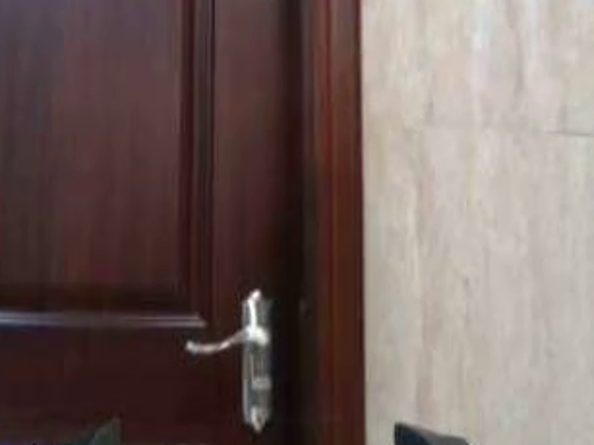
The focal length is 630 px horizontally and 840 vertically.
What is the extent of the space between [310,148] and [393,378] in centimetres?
23.9

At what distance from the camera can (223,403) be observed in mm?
813

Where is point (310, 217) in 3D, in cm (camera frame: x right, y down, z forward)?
(1.4, -0.4, 79.9)

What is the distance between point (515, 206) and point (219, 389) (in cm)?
42.5

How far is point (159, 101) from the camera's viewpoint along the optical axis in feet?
2.75

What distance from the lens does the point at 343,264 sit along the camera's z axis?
784mm

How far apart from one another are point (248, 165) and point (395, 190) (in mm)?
195

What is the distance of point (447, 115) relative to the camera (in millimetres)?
850

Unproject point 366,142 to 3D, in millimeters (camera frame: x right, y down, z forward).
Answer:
(86, -77, 822)

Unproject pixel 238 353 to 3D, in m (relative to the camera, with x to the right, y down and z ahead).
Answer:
(-0.078, 0.128, 0.819)

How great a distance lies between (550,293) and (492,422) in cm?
15.0

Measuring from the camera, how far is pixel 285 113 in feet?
2.84

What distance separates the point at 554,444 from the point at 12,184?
735 mm

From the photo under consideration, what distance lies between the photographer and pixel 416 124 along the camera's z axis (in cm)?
83.9

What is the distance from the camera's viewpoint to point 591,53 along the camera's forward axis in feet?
2.97

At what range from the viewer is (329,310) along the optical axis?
2.545 feet

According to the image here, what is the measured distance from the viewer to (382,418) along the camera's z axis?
0.79 metres

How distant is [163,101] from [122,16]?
0.10 m
